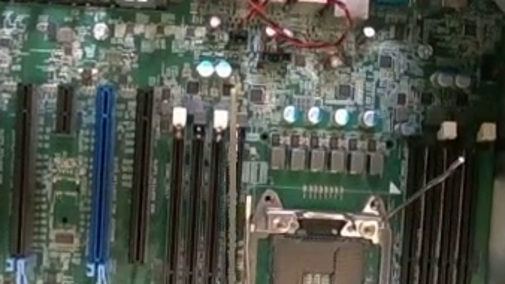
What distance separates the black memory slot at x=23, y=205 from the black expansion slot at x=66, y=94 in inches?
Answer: 2.4
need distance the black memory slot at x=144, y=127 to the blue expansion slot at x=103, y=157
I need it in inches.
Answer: 1.0
